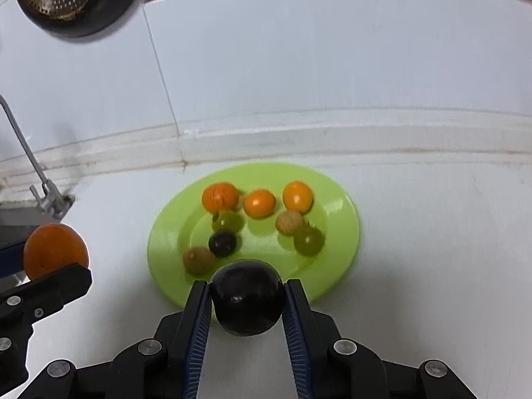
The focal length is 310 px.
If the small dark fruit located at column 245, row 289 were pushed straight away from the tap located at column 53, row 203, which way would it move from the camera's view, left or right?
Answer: Right
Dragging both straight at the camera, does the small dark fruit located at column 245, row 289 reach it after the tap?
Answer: No
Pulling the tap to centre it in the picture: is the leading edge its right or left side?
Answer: Right
